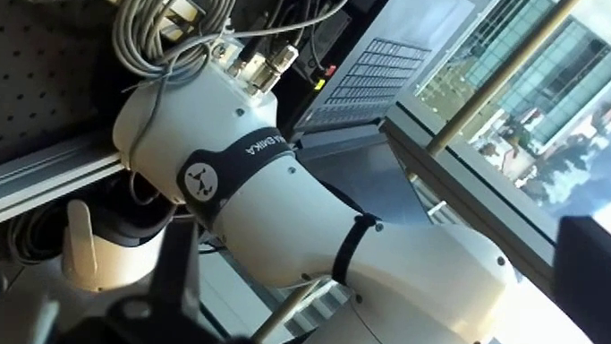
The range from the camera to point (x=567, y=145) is 3.238 m.
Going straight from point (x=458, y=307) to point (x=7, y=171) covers 0.447 m.
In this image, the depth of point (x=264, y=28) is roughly 0.712 m.
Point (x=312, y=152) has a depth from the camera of 1.028 m.
